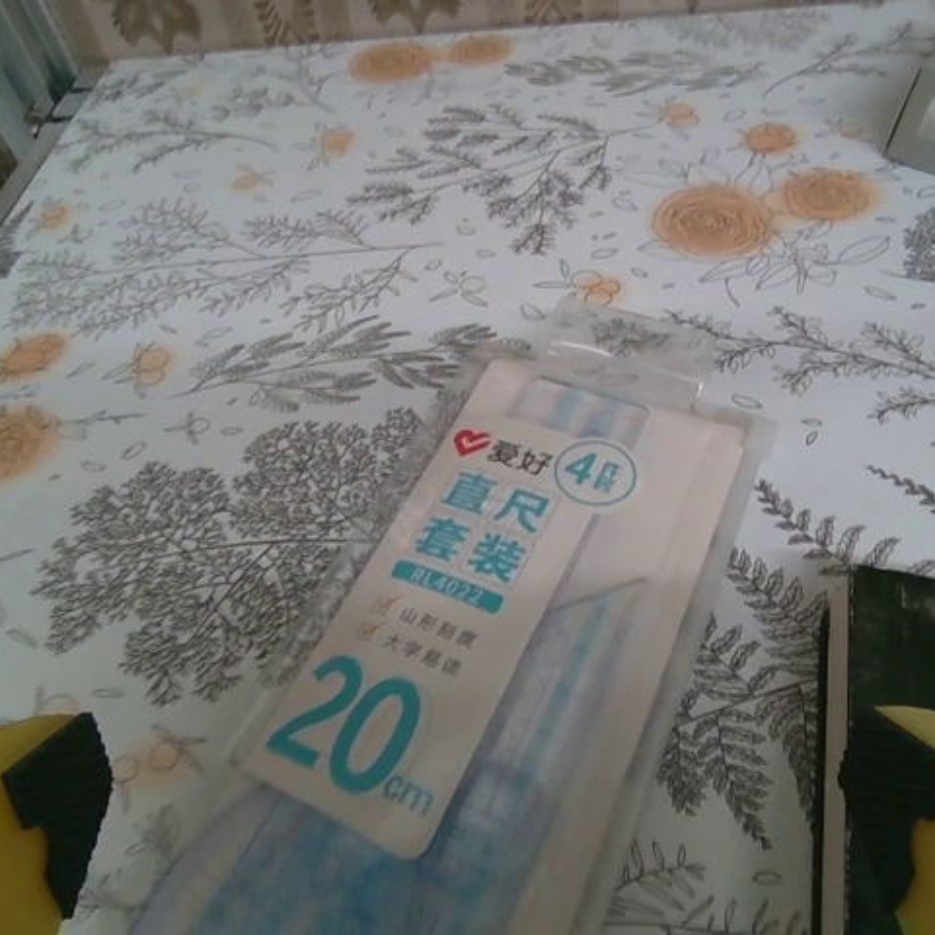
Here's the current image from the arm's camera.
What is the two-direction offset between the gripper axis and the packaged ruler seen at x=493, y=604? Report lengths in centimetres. It's 0.6 centimetres right and 3.6 centimetres down in the gripper's frame.
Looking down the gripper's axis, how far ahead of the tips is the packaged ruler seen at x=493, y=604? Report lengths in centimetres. About 7.9 centimetres along the axis.
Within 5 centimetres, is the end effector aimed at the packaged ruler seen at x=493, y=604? Yes.
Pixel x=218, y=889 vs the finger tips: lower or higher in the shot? Pixel x=218, y=889 is lower in the shot.
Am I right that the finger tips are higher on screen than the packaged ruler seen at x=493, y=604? No.
